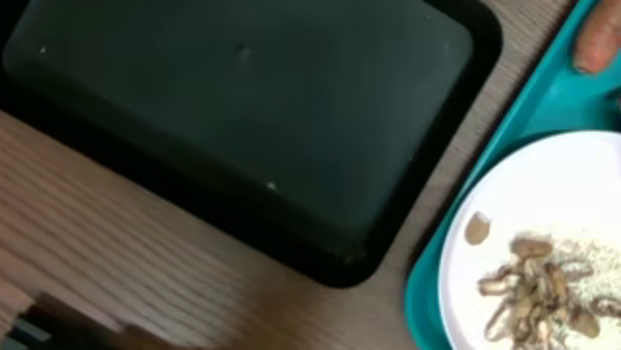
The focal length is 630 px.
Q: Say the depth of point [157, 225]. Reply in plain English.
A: Roughly 40.5 cm.
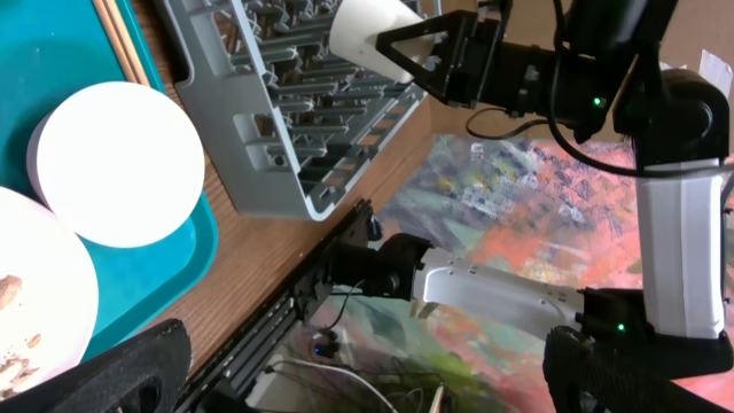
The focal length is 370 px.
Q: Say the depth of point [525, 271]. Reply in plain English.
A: Roughly 105.4 cm.
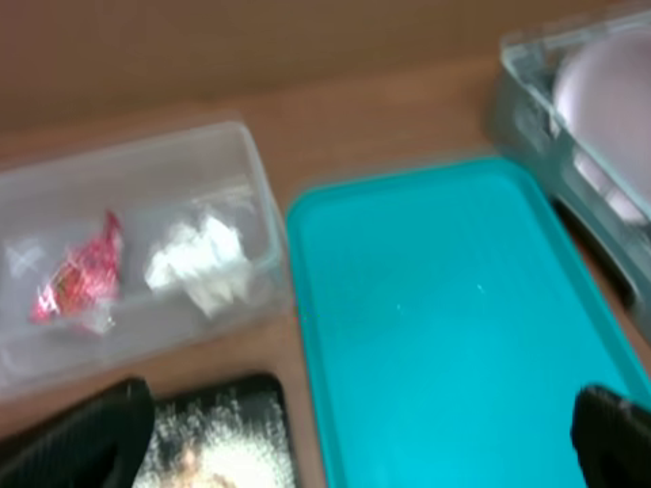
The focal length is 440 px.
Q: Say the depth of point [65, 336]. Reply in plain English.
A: Roughly 40.3 cm.
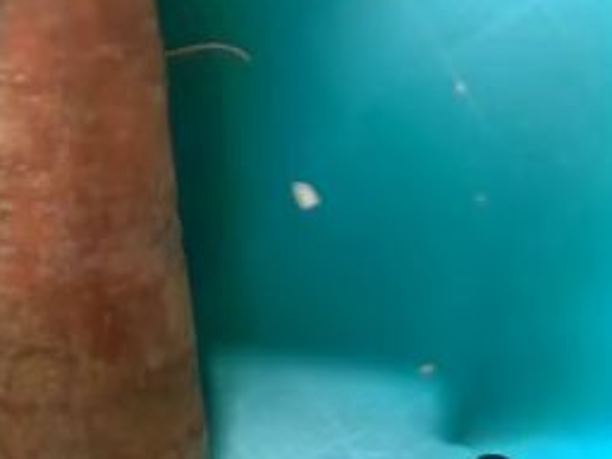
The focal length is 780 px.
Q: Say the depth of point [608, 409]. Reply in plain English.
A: Roughly 10.8 cm.
